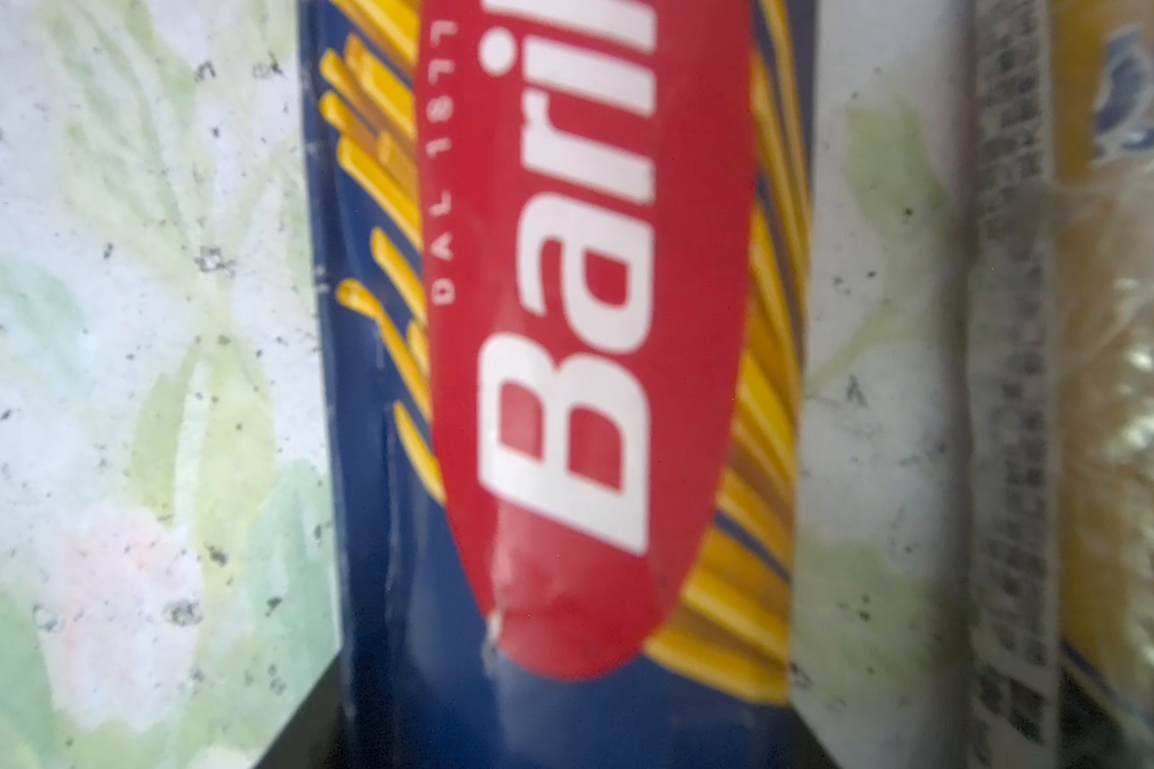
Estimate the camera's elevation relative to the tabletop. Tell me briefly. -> It's 0.097 m up.
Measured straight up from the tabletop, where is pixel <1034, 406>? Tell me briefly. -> Its height is 0.019 m.
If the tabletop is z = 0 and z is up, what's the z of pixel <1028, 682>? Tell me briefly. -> It's 0.019 m up.
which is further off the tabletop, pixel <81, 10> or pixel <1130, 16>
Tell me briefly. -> It's pixel <1130, 16>.
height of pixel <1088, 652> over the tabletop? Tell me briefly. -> Its height is 0.024 m.
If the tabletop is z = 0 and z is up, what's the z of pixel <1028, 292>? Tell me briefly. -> Its height is 0.017 m.
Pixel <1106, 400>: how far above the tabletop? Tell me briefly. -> It's 0.025 m up.
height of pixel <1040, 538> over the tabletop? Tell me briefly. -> It's 0.019 m up.
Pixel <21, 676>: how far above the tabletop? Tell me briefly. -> It's 0.000 m up.
